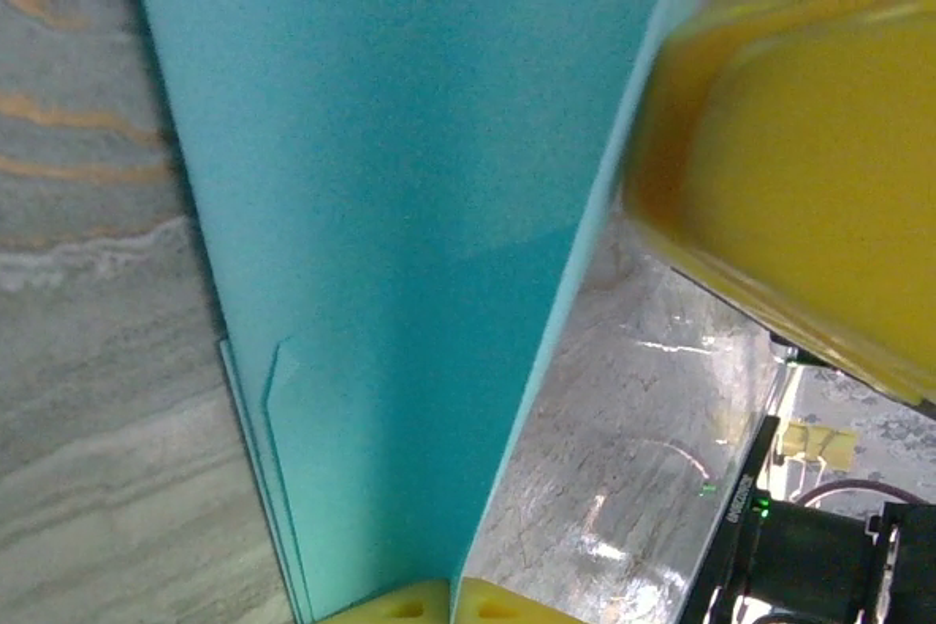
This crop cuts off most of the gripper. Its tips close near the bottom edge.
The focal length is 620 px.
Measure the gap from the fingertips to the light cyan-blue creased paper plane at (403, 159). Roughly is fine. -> The gap is 0.07 meters.
